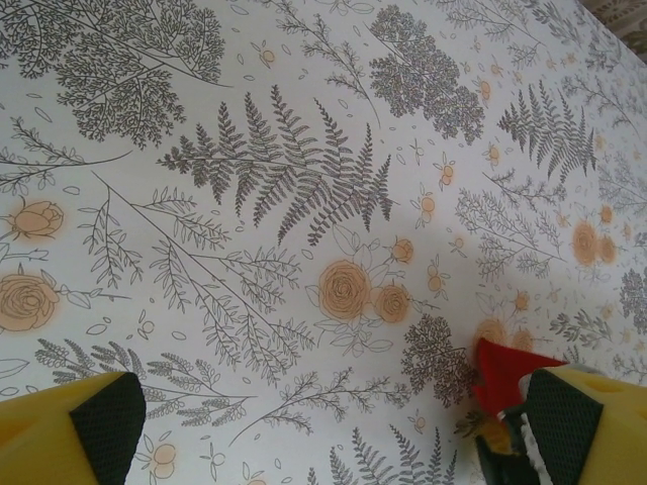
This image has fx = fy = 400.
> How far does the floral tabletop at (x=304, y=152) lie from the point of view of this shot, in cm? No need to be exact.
Roughly 26 cm from the viewpoint.
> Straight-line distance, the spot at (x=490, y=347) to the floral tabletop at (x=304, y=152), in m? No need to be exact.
Approximately 0.21 m.
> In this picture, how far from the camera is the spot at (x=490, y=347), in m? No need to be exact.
It's about 0.31 m away.
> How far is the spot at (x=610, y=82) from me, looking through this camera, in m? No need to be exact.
0.45 m.
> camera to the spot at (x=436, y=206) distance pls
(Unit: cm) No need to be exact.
I'd say 31 cm.
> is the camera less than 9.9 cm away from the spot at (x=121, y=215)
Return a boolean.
false
